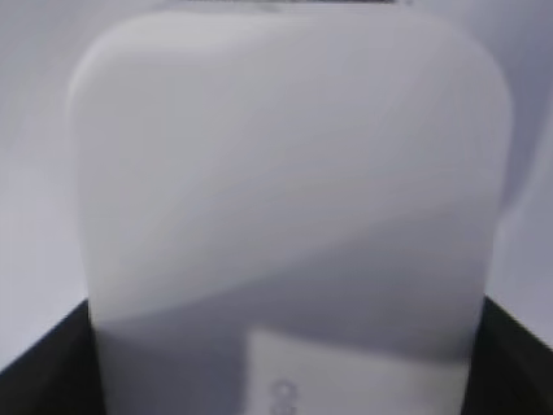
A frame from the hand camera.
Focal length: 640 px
The depth at the spot at <218, 248> is ten centimetres.
Seen from the camera, the spot at <253, 91> lies at a depth of nine centimetres.
In this image, the depth of the spot at <348, 391> is roughly ten centimetres.
A straight line from the spot at <178, 295> to the spot at <253, 91> would be three centimetres long.
The spot at <72, 257> appears at a camera distance of twenty-four centimetres.
The z-distance from the camera to the spot at <20, 91> is twenty-two centimetres.
The spot at <414, 311> sits ten centimetres from the camera.
The z-distance from the camera to the spot at <178, 295> is ten centimetres.
